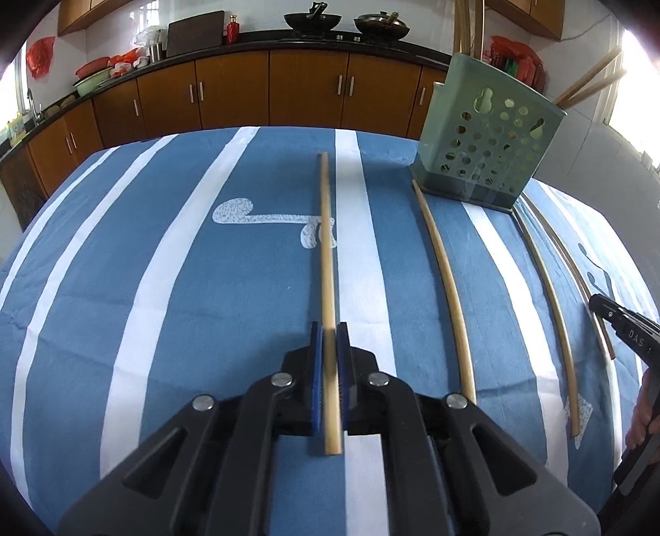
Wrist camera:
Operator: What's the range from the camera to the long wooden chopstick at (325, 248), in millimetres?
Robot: 165 millimetres
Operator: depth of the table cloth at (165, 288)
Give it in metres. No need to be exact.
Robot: 0.14 metres
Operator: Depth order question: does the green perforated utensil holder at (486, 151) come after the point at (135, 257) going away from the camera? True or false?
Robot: true
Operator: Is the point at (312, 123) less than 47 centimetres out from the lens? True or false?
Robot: false
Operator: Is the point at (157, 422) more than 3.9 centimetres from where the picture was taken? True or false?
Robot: true
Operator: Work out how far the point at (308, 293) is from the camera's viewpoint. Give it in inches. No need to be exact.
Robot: 6 inches
